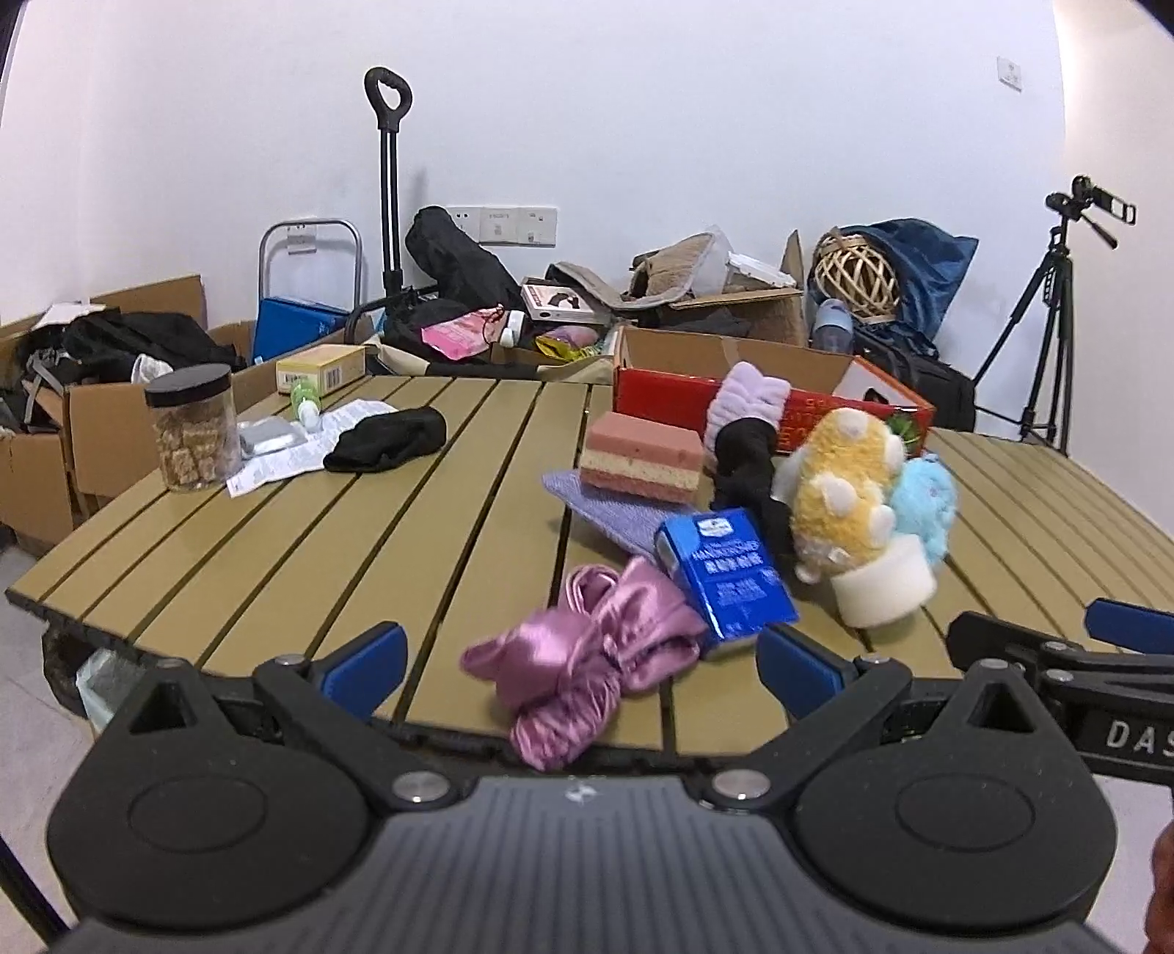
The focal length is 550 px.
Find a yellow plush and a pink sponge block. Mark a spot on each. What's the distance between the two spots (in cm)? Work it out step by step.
Yellow plush: pixel (841, 485), depth: about 27.4 cm
Pink sponge block: pixel (643, 459), depth: about 31.6 cm
Gap in the image plane: about 10.6 cm
Depth gap = 31.6 - 27.4 = 4.2 cm
Distance = sqrt(gap in the image plane^2 + depth gap^2) = sqrt(10.6^2 + 4.2^2) = 11.4 cm
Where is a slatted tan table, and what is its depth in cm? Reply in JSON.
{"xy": [309, 558], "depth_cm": 32.2}
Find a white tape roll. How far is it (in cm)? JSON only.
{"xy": [885, 588], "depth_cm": 26.2}
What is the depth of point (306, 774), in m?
0.06
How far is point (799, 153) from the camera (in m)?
1.00
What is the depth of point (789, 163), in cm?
101.7
